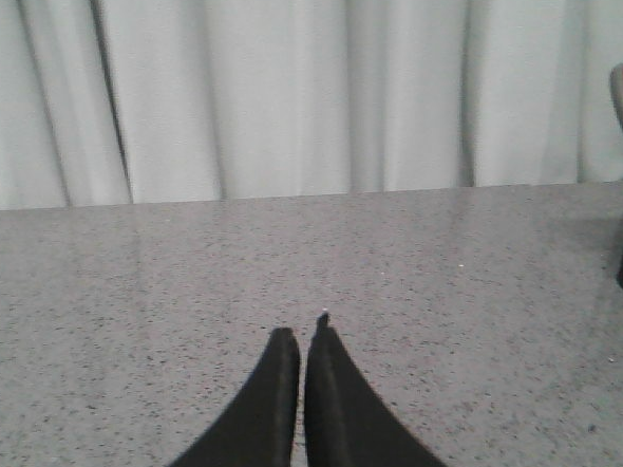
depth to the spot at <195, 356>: 36 cm
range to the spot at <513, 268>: 46 cm
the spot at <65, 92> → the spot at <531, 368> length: 52 cm
